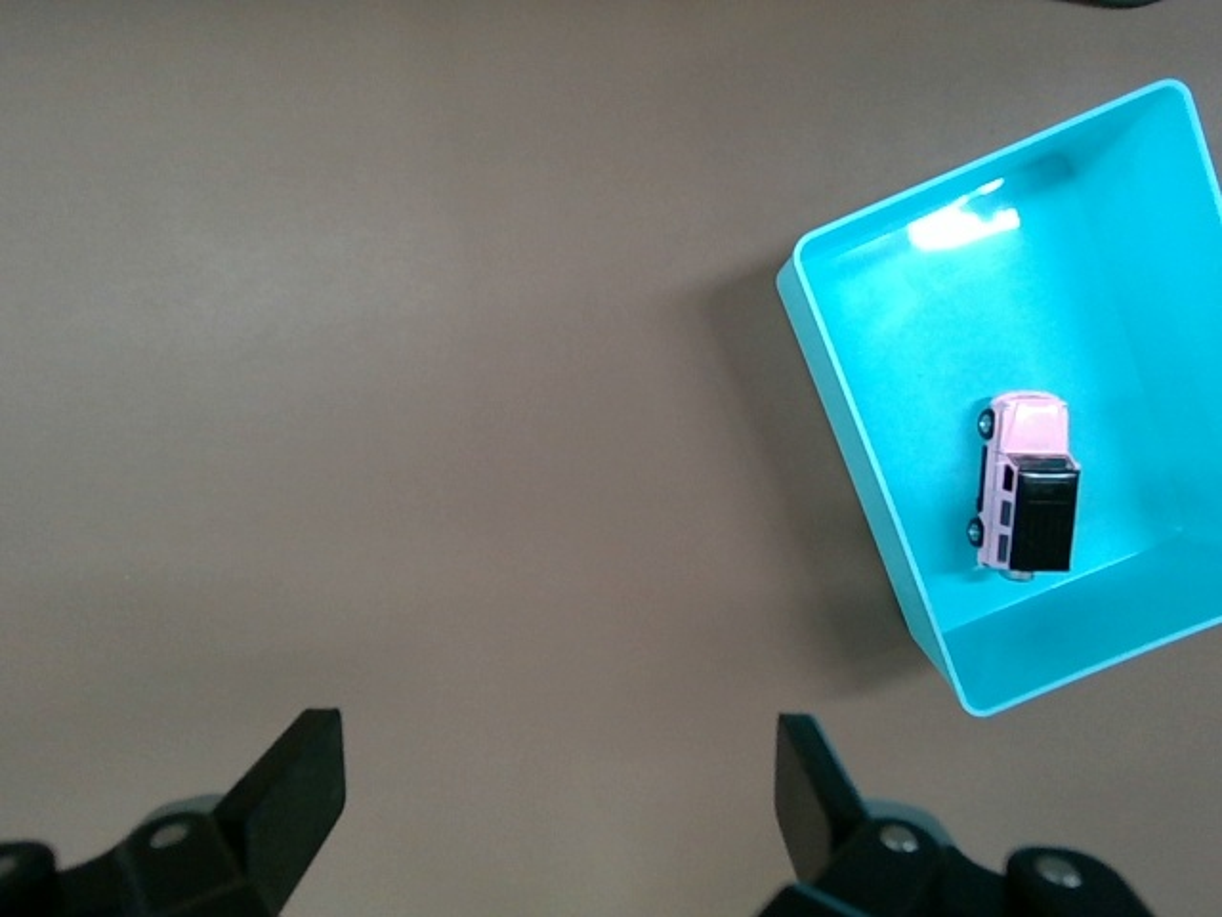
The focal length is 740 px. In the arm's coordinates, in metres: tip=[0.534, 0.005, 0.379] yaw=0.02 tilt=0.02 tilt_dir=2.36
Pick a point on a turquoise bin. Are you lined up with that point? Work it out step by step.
Turquoise bin: at (850, 423)
Where the gripper would land: (603, 490)
Error right in the image ≈ 0.157 m
Error up in the image ≈ 0.051 m
Image right, in the arm's axes = (cos(yaw), sin(yaw)) = (cos(0.02), sin(0.02)) = (1.000, 0.020)
Image up, in the arm's axes = (-sin(yaw), cos(yaw)) = (-0.020, 1.000)
Move = error right × image right + error up × image up = 0.157 × (1.000, 0.020) + 0.051 × (-0.020, 1.000) = (0.156, 0.054) m
Target = tip + move = (0.534, 0.005) + (0.156, 0.054) = (0.690, 0.059) m
Distance to move = √(0.156² + 0.054²) = 0.165 m
Lined up (within 0.02 m)? 0.165 ≥ 0.02, so no
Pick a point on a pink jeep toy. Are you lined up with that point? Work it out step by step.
Pink jeep toy: at (1028, 482)
Where the gripper would land: (603, 490)
Error right in the image ≈ 0.284 m
Error up in the image ≈ 0.009 m
Image right, in the arm's axes = (cos(yaw), sin(yaw)) = (cos(0.02), sin(0.02)) = (1.000, 0.020)
Image up, in the arm's axes = (-sin(yaw), cos(yaw)) = (-0.020, 1.000)
Move = error right × image right + error up × image up = 0.284 × (1.000, 0.020) + 0.009 × (-0.020, 1.000) = (0.284, 0.015) m
Target = tip + move = (0.534, 0.005) + (0.284, 0.015) = (0.818, 0.020) m
Distance to move = √(0.284² + 0.015²) = 0.284 m
Lined up (within 0.02 m)? 0.284 ≥ 0.02, so no
